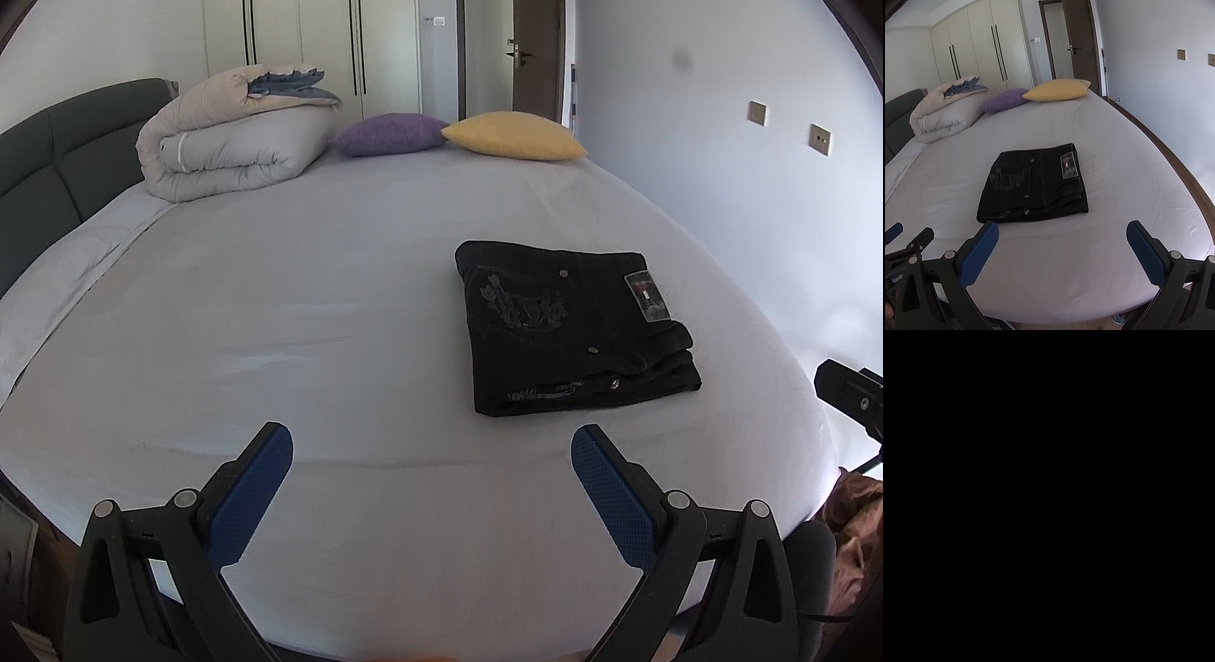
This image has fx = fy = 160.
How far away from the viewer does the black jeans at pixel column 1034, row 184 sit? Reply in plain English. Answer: Roughly 38.8 cm from the viewpoint.
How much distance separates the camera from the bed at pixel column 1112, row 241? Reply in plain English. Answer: It's about 25.3 cm away.
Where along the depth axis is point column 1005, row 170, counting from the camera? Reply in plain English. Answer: The camera is 44.8 cm from point column 1005, row 170.
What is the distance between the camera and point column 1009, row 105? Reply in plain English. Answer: I'd say 111.9 cm.
